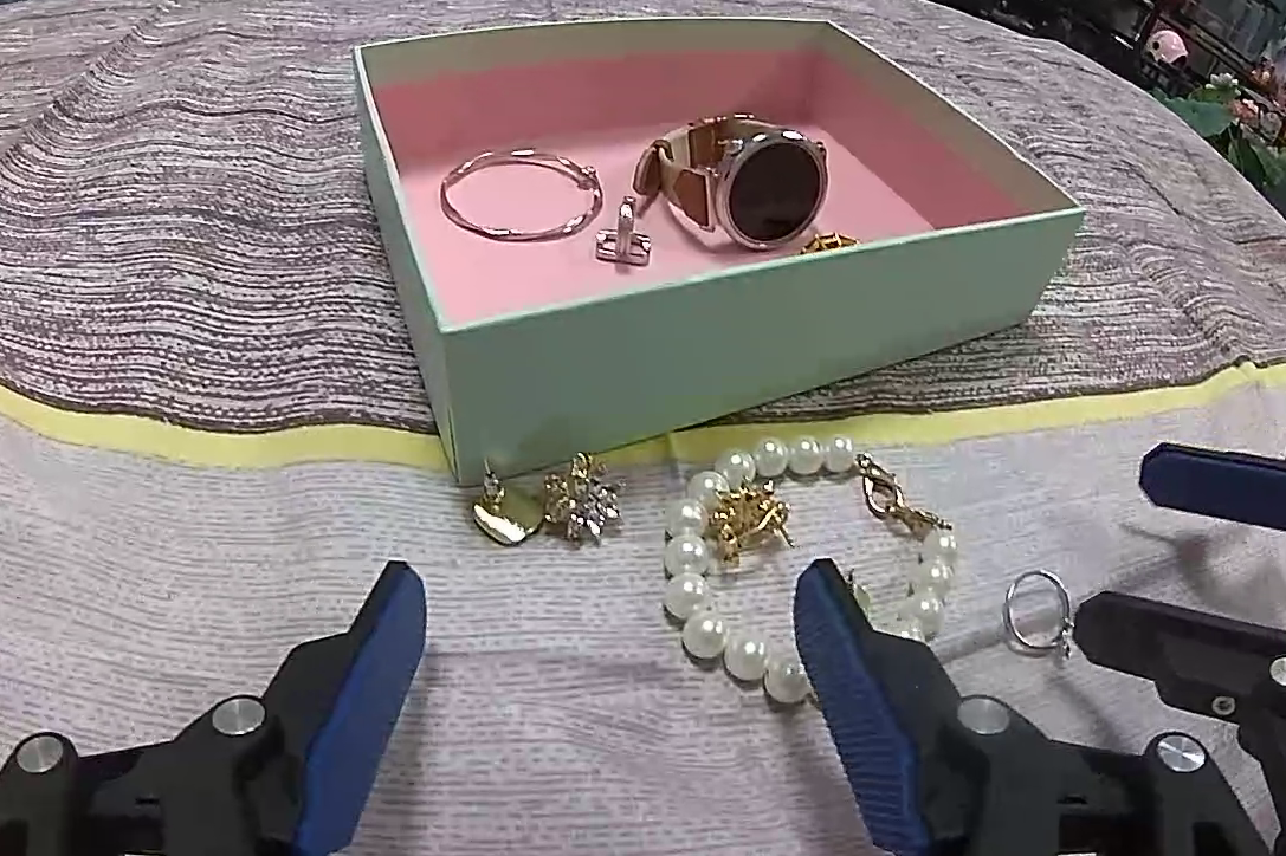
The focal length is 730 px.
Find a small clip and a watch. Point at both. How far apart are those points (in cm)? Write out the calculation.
Small clip: pixel (624, 246), depth ~ 22.4 cm
Watch: pixel (742, 176), depth ~ 21.5 cm
Offset across the image ~ 4.2 cm
Depth offset = 22.4 - 21.5 = 0.9 cm
Straight-line distance = sqrt(offset across the image**2 + depth offset**2) = sqrt(4.2**2 + 0.9**2) = 4.3 cm
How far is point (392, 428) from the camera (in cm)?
16.7
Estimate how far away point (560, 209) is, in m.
0.240
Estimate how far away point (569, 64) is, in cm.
24.8
